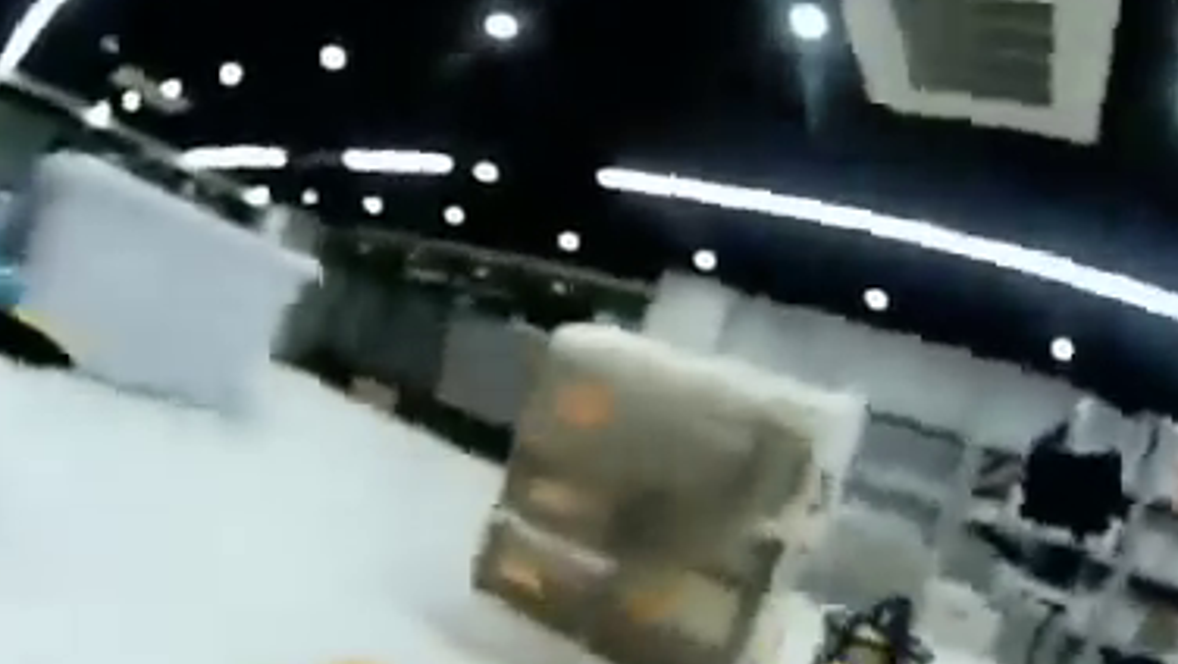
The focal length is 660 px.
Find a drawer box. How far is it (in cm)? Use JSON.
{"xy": [653, 512], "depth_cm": 46.4}
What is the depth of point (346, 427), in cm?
121.7
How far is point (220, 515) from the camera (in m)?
0.44
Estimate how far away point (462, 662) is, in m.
0.38
